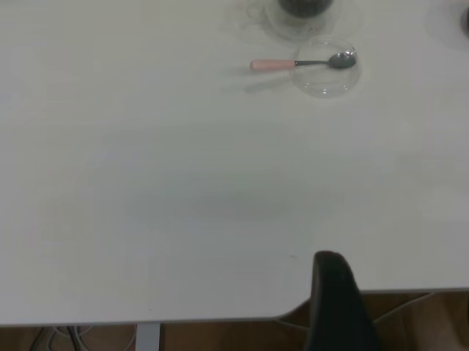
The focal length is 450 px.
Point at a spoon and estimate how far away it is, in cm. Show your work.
Location: (344, 60)
Endpoints: (250, 62), (355, 59)
Span in pixels = √((355 - 250)² + (62 - 59)²) = 105 px
True span ≈ 13.1 cm
Depth = focal length · true span / span in pixels = 450 · 13.1 / 105 = 56.1 cm
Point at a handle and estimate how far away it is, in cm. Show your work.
Location: (258, 65)
Endpoints: (250, 65), (295, 65)
Span in pixels = 295 - 250 = 45 px
True span ≈ 5.7 cm
Depth = focal length · true span / span in pixels = 450 · 5.7 / 45 = 57.0 cm
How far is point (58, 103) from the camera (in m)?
0.54
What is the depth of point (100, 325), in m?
0.44
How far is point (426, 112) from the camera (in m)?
0.53
